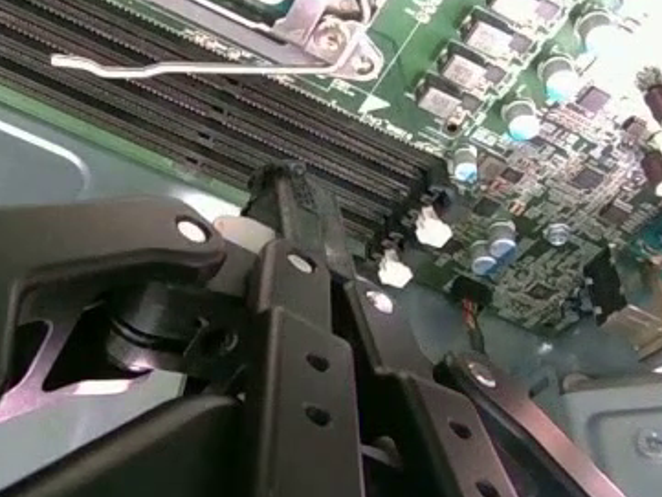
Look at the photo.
What distance is the surface at (26, 351) from the camera at in centimeters?
=> The picture puts the surface at (26, 351) at a depth of 9 cm.
I want to know how far the surface at (281, 59) is from the camera. (Unit: centimeters)
=> The camera depth at the surface at (281, 59) is 20 cm.
What depth would a depth sensor at the camera report for the surface at (602, 109) in centimeters?
=> The distance between the lens and the surface at (602, 109) is 21 cm.
How far back from the lens is the surface at (477, 477) in centimeters?
=> The camera is separated from the surface at (477, 477) by 9 cm.
